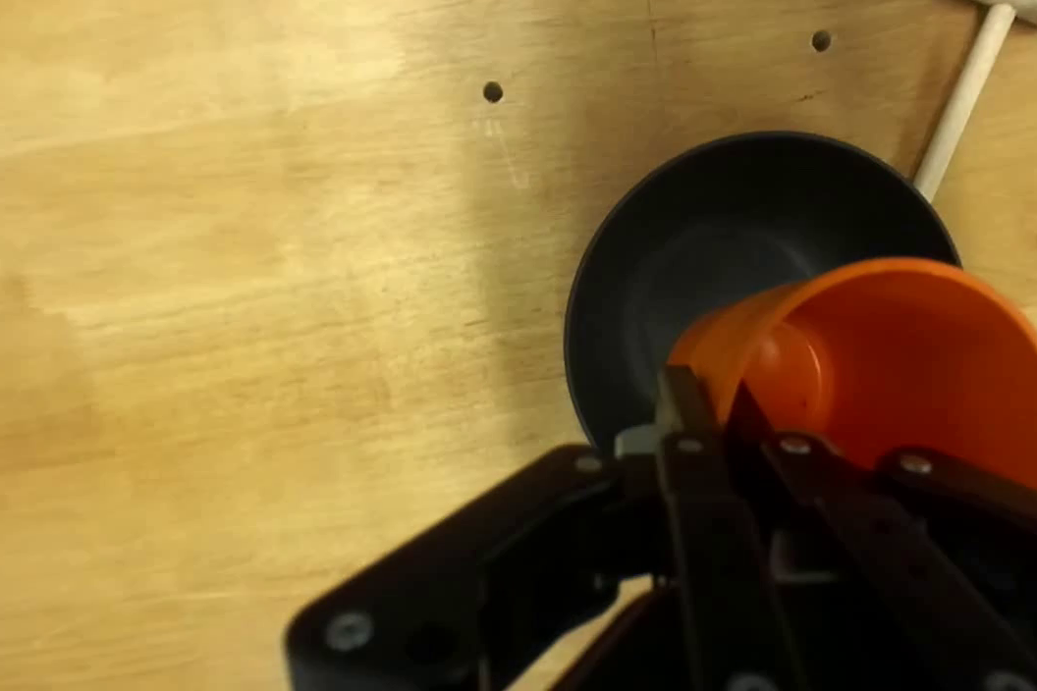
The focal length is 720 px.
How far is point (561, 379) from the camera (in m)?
0.379
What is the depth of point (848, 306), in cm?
20.8
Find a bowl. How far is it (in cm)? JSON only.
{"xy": [729, 201], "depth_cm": 34.3}
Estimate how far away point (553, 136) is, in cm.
36.0
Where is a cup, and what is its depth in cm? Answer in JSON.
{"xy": [935, 376], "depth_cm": 19.5}
